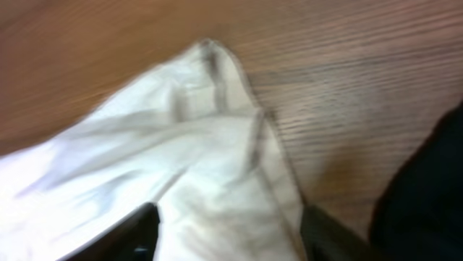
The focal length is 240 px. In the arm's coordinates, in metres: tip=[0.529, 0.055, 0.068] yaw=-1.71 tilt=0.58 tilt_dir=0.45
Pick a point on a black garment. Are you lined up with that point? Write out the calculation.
Black garment: at (417, 224)
Spot straight below the gripper: (268, 181)
Error right in the image ≈ 0.086 m
Error up in the image ≈ -0.016 m
Image right, in the arm's axes = (cos(yaw), sin(yaw)) = (cos(-1.71), sin(-1.71)) = (-0.139, -0.990)
Image up, in the arm's axes = (-sin(yaw), cos(yaw)) = (0.990, -0.139)
Move = error right · image right + error up · image up = 0.086 · (-0.139, -0.990) + (-0.016) · (0.990, -0.139) = (-0.028, -0.083) m
Target = tip + move = (0.529, 0.055) + (-0.028, -0.083) = (0.501, -0.028) m
Length of the move = √((-0.028)² + (-0.083)²) = 0.088 m
Lined up (within 0.02 m)? 0.088 ≥ 0.02, so no
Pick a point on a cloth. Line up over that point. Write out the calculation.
Cloth: at (174, 147)
Spot straight below the gripper: (268, 181)
Error right in the image ≈ -0.081 m
Error up in the image ≈ 0.023 m
Image right, in the arm's axes = (cos(yaw), sin(yaw)) = (cos(-1.71), sin(-1.71)) = (-0.139, -0.990)
Image up, in the arm's axes = (-sin(yaw), cos(yaw)) = (0.990, -0.139)
Move = error right · image right + error up · image up = -0.081 · (-0.139, -0.990) + 0.023 · (0.990, -0.139) = (0.034, 0.077) m
Target = tip + move = (0.529, 0.055) + (0.034, 0.077) = (0.563, 0.132) m
Length of the move = √(0.034² + 0.077²) = 0.084 m
Lined up already (within 0.02 m)? 0.084 ≥ 0.02, so no
